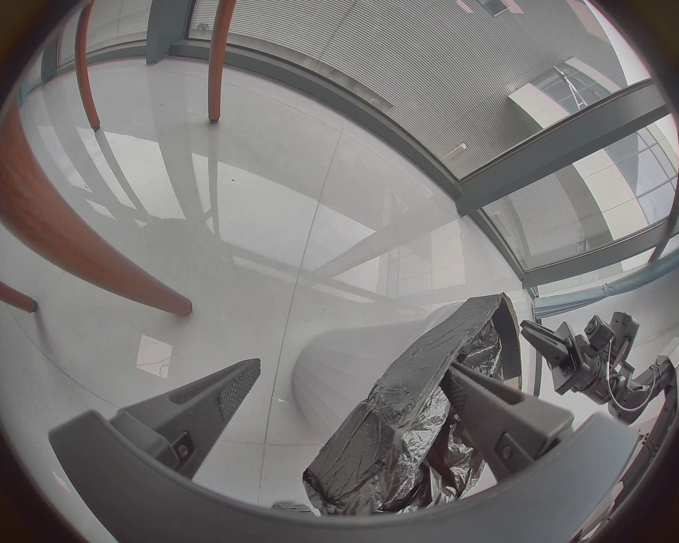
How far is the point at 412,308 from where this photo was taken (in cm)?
47.5

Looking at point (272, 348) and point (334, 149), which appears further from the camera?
point (334, 149)

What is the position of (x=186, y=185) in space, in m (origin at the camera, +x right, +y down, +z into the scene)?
(-0.270, -0.151, 0.242)

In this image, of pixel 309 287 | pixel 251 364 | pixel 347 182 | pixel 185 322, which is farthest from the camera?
pixel 347 182

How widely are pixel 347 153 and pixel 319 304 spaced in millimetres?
440

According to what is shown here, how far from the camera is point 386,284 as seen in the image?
1.443ft

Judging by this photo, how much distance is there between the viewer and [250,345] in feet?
0.854

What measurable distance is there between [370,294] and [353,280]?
0.053 m

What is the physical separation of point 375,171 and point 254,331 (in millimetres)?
546

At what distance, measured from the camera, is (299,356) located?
28.9cm

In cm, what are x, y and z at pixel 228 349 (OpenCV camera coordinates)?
(-17.2, 11.9, 24.3)

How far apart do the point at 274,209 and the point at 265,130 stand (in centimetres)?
22.4

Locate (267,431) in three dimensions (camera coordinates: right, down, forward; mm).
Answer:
(-121, 268, 232)

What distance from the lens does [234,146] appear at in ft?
0.966

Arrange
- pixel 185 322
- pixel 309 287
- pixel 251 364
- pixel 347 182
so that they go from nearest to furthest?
1. pixel 251 364
2. pixel 185 322
3. pixel 309 287
4. pixel 347 182

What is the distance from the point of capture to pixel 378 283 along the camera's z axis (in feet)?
1.385

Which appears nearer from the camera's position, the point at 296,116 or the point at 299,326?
the point at 299,326

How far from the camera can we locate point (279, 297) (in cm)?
29.3

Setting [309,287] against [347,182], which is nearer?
[309,287]

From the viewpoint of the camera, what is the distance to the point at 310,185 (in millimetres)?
379

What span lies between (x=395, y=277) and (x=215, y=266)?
0.398m

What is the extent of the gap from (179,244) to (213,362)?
19.1 centimetres

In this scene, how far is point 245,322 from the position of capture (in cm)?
26.4
